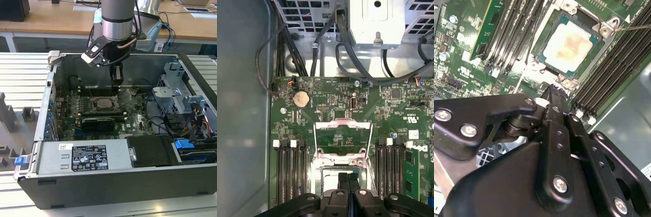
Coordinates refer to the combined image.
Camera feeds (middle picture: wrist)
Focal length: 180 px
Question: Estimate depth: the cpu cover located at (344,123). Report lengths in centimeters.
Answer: 22.7 centimetres

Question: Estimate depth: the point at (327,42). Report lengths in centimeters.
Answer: 25.1 centimetres

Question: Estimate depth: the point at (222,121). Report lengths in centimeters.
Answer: 13.5 centimetres

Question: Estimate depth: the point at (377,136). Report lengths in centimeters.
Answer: 22.6 centimetres

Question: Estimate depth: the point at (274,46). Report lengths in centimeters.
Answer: 24.8 centimetres

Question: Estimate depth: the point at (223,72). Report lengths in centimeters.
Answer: 13.6 centimetres

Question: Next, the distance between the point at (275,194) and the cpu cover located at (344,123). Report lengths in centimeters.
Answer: 12.4 centimetres

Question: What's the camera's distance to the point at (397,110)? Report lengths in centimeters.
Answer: 22.7 centimetres

